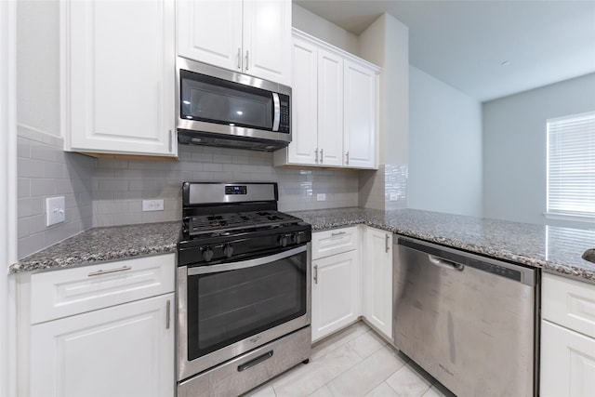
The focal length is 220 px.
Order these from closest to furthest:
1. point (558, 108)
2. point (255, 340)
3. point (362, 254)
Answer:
point (255, 340), point (362, 254), point (558, 108)

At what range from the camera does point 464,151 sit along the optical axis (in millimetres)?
3998

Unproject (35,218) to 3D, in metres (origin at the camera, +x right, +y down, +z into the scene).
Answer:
(-1.08, 0.08, 0.92)

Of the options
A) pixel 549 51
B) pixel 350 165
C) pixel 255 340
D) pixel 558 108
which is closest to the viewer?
pixel 255 340

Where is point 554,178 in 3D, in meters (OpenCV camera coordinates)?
(4.18, -0.32, 3.62)

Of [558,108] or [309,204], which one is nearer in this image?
[309,204]

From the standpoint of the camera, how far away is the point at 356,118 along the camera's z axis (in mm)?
2180

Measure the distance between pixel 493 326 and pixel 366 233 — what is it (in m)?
0.89

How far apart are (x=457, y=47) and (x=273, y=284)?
3445 millimetres

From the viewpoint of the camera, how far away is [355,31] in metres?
2.50

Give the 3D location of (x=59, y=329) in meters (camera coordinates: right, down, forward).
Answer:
(-0.92, 0.51, 0.86)

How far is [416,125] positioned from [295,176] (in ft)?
7.22

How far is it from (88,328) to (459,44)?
4049mm

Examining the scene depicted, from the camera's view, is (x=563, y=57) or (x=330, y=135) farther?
(x=563, y=57)

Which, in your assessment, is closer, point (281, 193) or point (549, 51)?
point (281, 193)

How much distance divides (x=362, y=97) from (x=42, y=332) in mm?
2584

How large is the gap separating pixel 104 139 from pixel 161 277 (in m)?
0.78

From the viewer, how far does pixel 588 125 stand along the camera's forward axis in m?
3.31

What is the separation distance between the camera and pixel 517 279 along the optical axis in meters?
0.94

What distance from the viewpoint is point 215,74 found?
1354 mm

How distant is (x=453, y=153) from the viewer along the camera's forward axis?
3.79 metres

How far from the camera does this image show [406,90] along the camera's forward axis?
95.6 inches

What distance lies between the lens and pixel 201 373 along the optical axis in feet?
3.65
